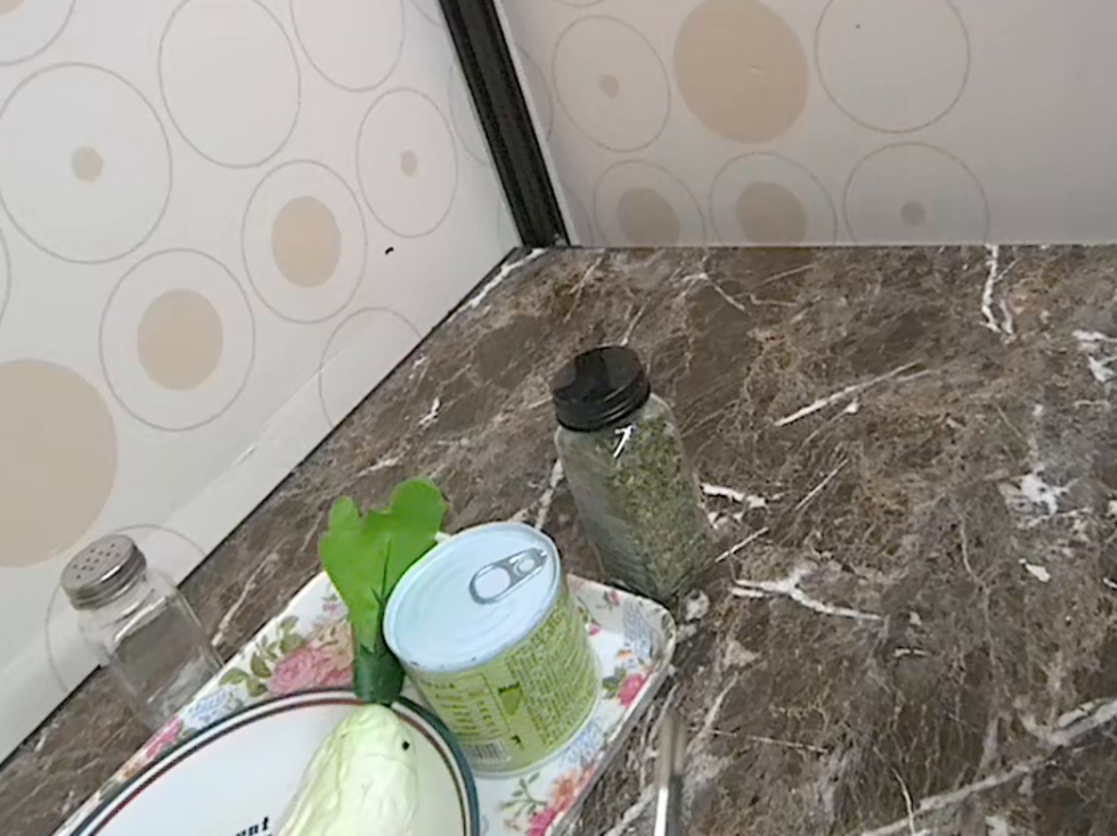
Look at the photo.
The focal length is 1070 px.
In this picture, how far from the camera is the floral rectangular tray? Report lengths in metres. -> Approx. 0.52 metres
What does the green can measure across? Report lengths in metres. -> Approx. 0.07 metres
